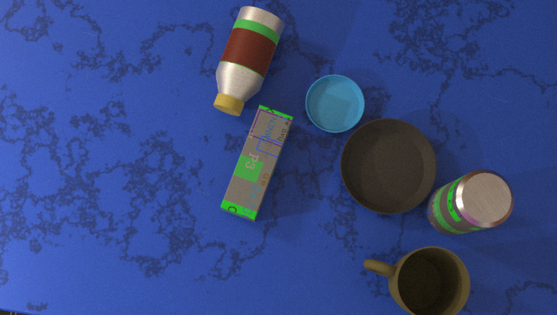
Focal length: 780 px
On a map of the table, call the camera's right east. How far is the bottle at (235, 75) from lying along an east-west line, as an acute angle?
70 deg

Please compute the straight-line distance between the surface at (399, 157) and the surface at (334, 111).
9 cm

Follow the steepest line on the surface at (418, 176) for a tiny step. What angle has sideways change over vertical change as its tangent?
90 deg

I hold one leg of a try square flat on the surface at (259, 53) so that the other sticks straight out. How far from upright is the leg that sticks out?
31 deg

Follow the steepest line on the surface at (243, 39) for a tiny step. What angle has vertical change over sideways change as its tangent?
18 deg

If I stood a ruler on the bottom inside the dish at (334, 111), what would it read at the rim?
1 cm

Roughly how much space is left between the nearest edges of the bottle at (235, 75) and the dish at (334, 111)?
5 cm

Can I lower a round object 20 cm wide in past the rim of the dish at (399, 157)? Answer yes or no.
no

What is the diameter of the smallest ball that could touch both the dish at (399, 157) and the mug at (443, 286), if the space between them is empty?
4 cm

